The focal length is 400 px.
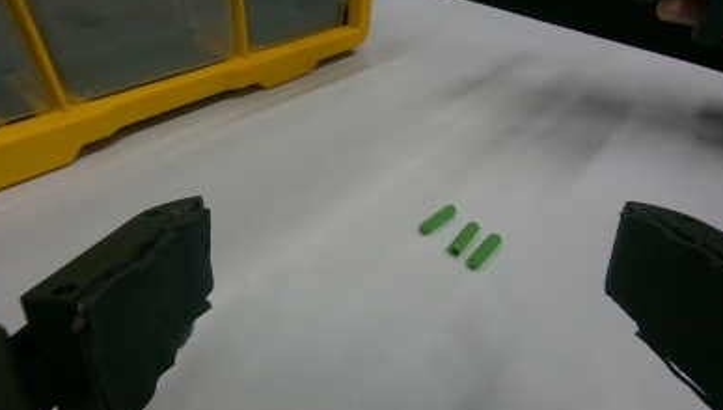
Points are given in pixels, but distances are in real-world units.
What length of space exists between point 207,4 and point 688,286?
0.921ft

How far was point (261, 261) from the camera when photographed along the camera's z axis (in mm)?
184

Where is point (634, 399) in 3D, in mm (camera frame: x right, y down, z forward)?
(104, 74, 152)

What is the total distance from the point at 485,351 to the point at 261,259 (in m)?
0.104

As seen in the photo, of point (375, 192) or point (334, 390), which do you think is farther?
point (375, 192)

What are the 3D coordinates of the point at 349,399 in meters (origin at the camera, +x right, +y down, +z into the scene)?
(-0.004, 0.068, 0.142)

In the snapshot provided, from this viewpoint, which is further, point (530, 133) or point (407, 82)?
point (407, 82)

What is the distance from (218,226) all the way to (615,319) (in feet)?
0.622

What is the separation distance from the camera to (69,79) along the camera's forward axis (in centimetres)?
21.5

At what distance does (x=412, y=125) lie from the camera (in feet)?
0.957

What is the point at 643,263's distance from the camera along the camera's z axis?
78 mm

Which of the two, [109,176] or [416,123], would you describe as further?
[416,123]

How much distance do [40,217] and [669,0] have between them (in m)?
0.421

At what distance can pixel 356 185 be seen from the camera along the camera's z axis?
23.3 cm

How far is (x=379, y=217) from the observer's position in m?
0.215

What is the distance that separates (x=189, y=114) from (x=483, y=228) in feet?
0.669

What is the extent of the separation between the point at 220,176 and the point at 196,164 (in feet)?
0.059

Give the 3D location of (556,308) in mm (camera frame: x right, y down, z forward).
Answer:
(88, 47, 181)

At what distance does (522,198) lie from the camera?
0.787 ft

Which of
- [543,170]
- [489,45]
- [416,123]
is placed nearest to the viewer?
[543,170]

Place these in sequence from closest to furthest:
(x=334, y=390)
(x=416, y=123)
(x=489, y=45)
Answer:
(x=334, y=390)
(x=416, y=123)
(x=489, y=45)

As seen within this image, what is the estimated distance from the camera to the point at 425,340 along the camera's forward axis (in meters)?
0.163

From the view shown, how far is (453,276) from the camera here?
189 mm
